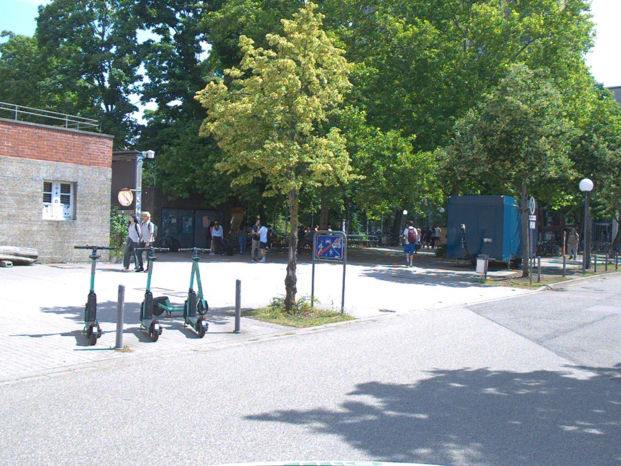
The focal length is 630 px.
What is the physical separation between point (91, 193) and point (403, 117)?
752 inches

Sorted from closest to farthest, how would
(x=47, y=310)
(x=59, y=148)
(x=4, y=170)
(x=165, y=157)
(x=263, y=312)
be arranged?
(x=47, y=310) → (x=263, y=312) → (x=4, y=170) → (x=59, y=148) → (x=165, y=157)

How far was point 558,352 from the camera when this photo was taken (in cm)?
911

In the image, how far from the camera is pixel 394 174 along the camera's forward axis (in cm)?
2709

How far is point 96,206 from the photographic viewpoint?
68.8ft

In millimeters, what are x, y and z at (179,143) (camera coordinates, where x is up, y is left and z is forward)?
(4342, 6649, 31587)

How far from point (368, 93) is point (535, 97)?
8724mm

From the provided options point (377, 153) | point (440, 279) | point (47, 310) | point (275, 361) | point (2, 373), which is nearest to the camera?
point (2, 373)

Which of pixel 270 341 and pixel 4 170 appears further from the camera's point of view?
pixel 4 170

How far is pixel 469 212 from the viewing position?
88.8ft

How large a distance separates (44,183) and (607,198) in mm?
31476

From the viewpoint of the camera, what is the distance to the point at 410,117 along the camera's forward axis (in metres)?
37.6

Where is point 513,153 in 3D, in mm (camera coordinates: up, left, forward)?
(2711, -7311, 22703)

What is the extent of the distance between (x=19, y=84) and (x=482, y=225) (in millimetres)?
26766

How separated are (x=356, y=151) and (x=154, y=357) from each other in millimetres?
20059

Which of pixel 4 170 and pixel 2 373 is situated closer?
pixel 2 373

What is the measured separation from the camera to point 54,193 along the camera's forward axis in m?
20.0

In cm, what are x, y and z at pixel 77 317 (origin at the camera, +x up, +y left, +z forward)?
(-135, 388, 1039)

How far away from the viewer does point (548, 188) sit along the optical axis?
33173 millimetres

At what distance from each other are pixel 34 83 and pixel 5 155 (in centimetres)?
1987

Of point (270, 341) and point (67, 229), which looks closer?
point (270, 341)

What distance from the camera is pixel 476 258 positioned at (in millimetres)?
26880

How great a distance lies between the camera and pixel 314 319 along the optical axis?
11641 mm
